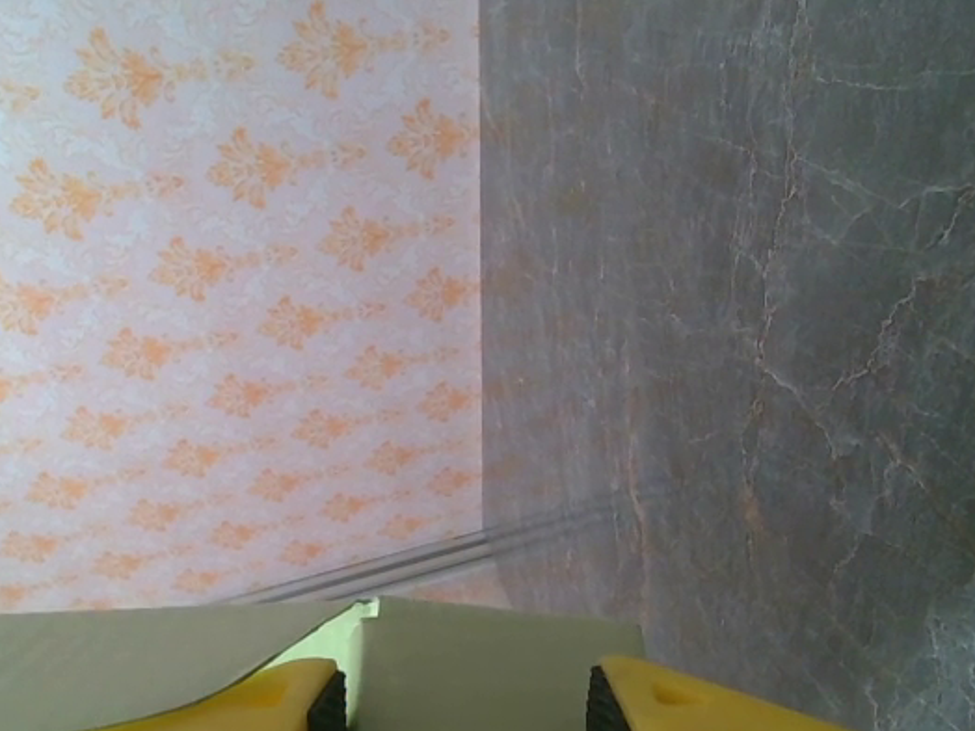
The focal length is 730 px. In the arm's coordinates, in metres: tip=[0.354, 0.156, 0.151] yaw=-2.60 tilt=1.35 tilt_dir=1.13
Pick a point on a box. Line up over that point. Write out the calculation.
Box: pixel (466, 694)
Spot straight below the gripper: (470, 691)
Offset right in the picture: about 0.000 m
Offset up in the picture: about 0.000 m
Picture right, in the arm's axes = (cos(yaw), sin(yaw)) = (cos(-2.60), sin(-2.60)) = (-0.857, -0.516)
Picture up, in the arm's axes = (-sin(yaw), cos(yaw)) = (0.516, -0.857)
Move = offset right * picture right + offset up * picture up = 0.000 * (-0.857, -0.516) + 0.000 * (0.516, -0.857) = (0.000, 0.000) m
Target = tip + move = (0.354, 0.156) + (0.000, 0.000) = (0.354, 0.156) m
Length of the move = sqrt(0.000^2 + 0.000^2) = 0.000 m
Lined up before the move (within 0.02 m)? 0.000 < 0.02, so yes
